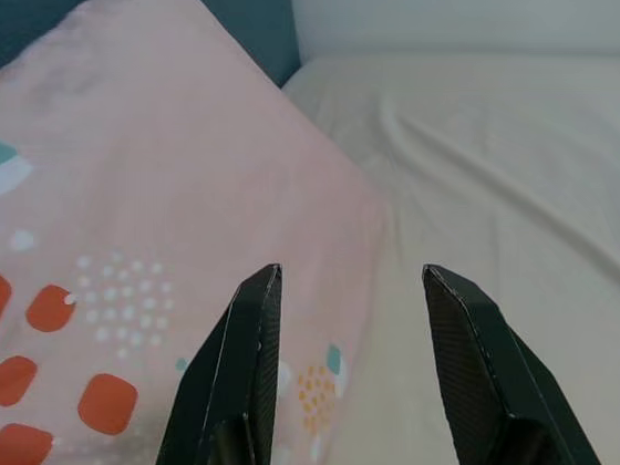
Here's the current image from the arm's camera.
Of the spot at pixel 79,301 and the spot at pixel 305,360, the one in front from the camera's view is the spot at pixel 79,301.
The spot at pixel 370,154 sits 64cm from the camera.
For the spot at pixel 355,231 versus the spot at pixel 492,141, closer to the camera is the spot at pixel 355,231.
